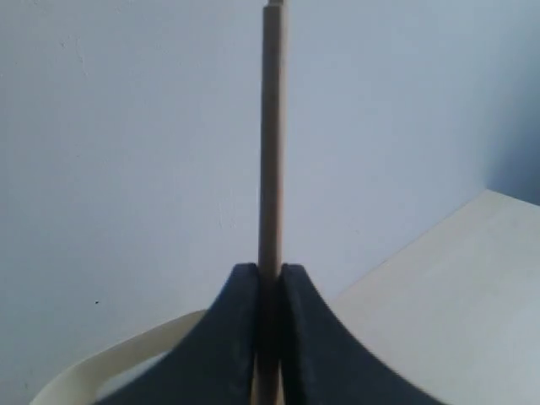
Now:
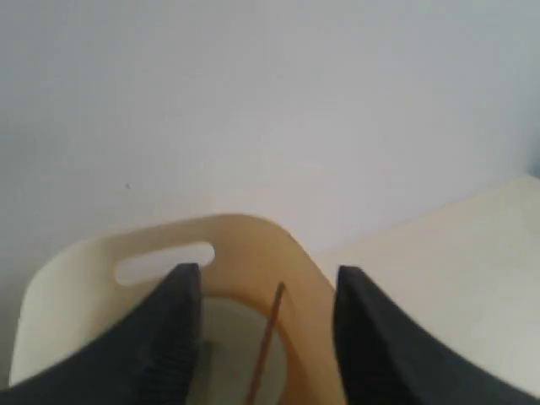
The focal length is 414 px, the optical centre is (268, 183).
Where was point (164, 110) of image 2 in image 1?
[124, 220]
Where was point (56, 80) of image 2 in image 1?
[12, 220]
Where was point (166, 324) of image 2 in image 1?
on the gripper
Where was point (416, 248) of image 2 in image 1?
[396, 286]
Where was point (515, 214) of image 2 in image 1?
[485, 233]
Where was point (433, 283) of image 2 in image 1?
[417, 321]
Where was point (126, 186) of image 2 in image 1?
[98, 297]
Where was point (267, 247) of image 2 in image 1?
hidden
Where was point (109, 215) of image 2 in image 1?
[85, 329]
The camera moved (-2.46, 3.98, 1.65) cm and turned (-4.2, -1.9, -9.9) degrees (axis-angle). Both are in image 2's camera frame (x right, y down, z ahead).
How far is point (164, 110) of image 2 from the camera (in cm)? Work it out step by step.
Match in image 1: (124, 220)
Lens distortion: small
Corrected for the turn = (124, 220) rotated by (4.2, 1.9, 9.9) degrees = (138, 166)
Disparity in y = 166 - 110 = 56 px
Pixels from centre = 166 - 183 = -17 px
Depth = (focal length * move down - pixels from centre * move ahead) / disparity = (414 * 3.98 - (-17) * 1.65) / 56 = (1647.72 - (-28.05)) / 56 = 1675.77 / 56 = 29.9 cm
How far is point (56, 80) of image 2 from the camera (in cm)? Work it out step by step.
Match in image 1: (12, 220)
Lens distortion: small
Corrected for the turn = (12, 220) rotated by (4.2, 1.9, 9.9) degrees = (31, 147)
Disparity in y = 147 - 80 = 67 px
Pixels from centre = 147 - 183 = -36 px
Depth = (focal length * move down - pixels from centre * move ahead) / disparity = (414 * 3.98 - (-36) * 1.65) / 67 = (1647.72 - (-59.4)) / 67 = 1707.12 / 67 = 25.5 cm
